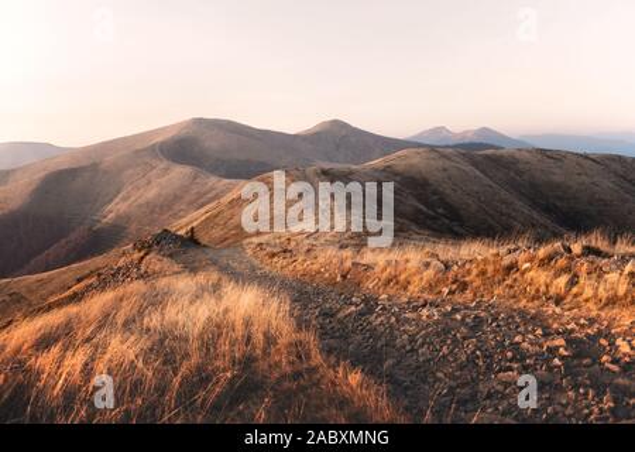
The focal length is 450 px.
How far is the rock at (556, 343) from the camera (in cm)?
589.1
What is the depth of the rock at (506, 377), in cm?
520.3
